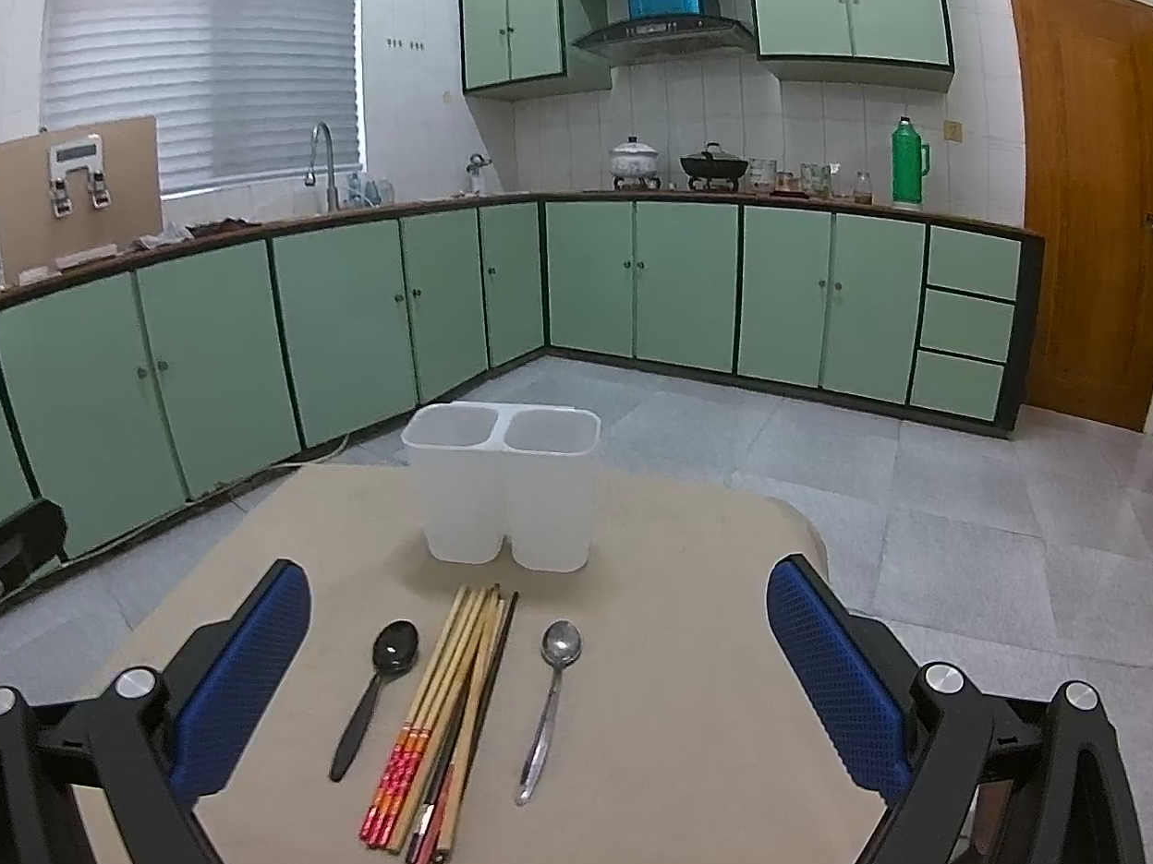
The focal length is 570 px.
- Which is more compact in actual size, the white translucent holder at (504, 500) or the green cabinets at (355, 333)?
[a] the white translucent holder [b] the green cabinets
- a
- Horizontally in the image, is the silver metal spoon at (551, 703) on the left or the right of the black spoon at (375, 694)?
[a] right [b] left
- a
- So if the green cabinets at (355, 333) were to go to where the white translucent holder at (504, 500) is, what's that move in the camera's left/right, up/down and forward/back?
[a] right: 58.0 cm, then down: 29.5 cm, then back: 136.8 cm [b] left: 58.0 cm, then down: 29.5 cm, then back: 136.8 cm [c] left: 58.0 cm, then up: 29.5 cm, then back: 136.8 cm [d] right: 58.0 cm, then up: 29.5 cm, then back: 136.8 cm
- a
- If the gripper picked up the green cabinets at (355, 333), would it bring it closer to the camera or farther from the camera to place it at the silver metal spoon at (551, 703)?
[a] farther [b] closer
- b
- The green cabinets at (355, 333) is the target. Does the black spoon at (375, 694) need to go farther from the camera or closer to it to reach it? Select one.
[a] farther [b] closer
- a
